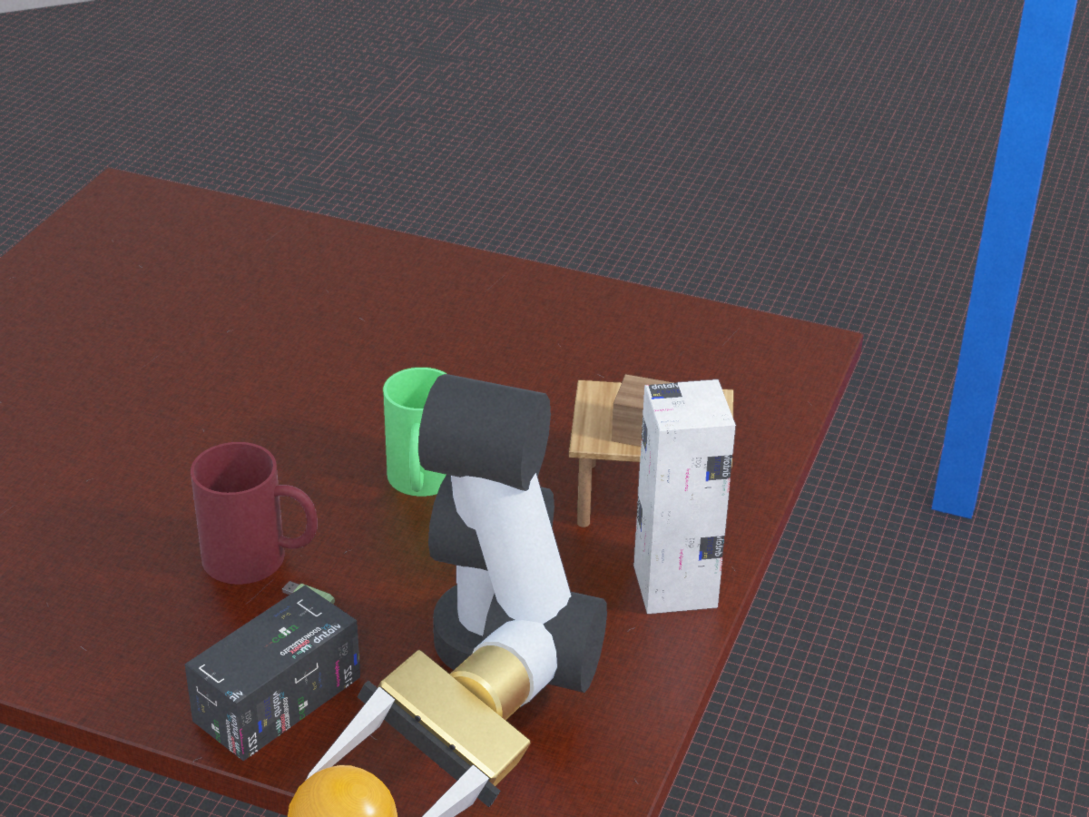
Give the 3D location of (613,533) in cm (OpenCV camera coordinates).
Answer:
(6.6, 11.8, 173.9)

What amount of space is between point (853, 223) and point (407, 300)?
1.794 metres

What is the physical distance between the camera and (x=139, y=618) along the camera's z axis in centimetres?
163.5

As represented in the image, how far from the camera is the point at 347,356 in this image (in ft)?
6.449

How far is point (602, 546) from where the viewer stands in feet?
5.656

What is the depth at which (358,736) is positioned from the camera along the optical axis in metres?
1.355

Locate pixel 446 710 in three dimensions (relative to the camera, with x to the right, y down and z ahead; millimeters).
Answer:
(-74, 229, 1395)

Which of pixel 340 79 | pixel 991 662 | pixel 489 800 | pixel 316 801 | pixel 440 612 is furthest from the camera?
pixel 340 79

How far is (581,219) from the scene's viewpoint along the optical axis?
3.655 metres

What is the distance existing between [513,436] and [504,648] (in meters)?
0.172

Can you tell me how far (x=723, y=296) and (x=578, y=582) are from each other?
181.8 cm

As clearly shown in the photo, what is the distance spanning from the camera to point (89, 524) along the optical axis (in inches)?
68.41

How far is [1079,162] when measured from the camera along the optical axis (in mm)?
3875

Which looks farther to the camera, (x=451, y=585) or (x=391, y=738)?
(x=451, y=585)

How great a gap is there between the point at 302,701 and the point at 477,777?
232mm

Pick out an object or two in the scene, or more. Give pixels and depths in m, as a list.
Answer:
- mug (243,517): 1.629 m

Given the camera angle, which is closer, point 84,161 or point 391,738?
point 391,738

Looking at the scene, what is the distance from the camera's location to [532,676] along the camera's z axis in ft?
4.764
